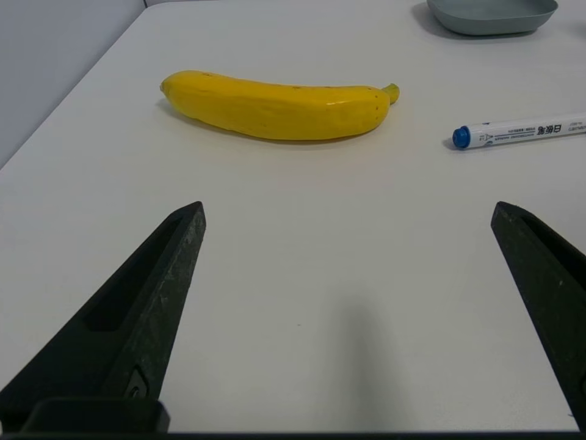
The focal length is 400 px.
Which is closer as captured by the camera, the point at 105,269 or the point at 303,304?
the point at 303,304

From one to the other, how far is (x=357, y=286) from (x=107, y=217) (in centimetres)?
16.5

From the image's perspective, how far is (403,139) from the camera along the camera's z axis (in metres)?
0.293

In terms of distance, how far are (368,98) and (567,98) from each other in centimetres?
18.2

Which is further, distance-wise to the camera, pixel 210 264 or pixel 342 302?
pixel 210 264

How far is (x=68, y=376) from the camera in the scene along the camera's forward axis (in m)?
0.066

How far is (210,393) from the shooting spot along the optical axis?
172 mm

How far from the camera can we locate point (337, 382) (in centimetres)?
17.0

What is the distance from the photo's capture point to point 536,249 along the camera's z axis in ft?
0.314

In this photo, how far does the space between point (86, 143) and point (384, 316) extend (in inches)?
10.65

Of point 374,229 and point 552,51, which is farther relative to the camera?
point 552,51

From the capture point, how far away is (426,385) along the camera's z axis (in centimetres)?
16.5

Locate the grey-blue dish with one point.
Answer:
(492, 15)

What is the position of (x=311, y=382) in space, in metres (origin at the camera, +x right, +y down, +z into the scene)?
(0.008, 0.071, 0.171)

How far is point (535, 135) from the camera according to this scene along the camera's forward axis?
27.5 centimetres

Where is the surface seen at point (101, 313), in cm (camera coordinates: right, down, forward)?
(-3.9, 1.9, 8.2)

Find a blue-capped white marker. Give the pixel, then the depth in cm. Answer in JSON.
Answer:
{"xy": [545, 126], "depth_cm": 27.3}

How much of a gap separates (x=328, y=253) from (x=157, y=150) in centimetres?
16.8

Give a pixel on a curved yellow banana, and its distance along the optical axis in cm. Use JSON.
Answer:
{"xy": [276, 106], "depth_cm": 28.0}

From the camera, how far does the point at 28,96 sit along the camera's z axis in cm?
34.0
